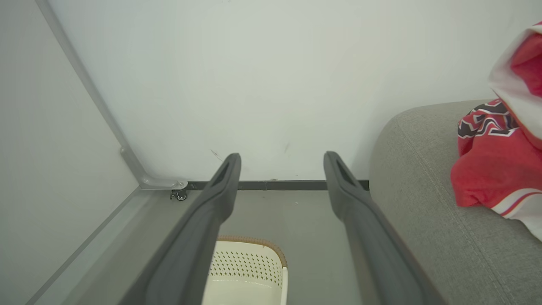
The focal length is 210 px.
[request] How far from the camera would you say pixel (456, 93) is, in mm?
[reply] 480 mm.
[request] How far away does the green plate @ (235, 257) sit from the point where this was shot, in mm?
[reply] Green plate not visible.
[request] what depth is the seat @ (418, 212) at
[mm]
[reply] 305 mm.
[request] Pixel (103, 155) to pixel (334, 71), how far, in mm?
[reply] 774 mm.
